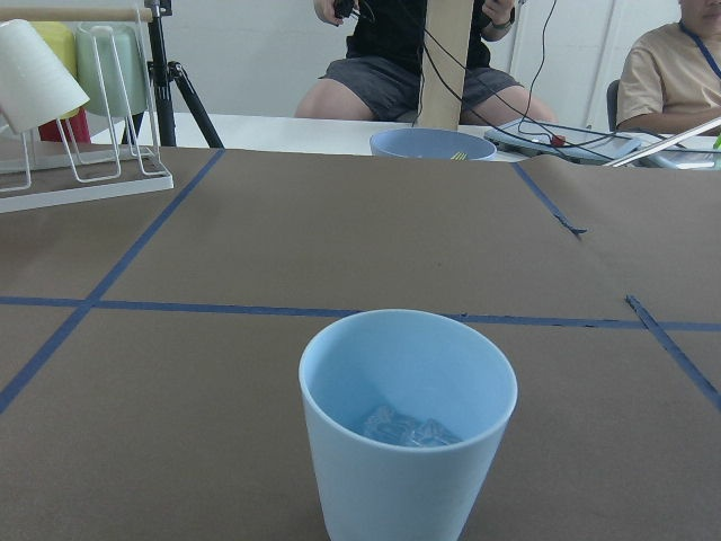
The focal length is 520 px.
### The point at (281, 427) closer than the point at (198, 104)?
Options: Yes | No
Yes

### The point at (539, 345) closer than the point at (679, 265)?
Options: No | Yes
Yes

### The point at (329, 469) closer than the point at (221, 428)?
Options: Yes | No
Yes

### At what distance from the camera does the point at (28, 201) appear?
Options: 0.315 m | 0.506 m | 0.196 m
0.506 m

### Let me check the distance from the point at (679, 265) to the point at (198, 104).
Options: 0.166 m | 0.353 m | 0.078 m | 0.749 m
0.749 m

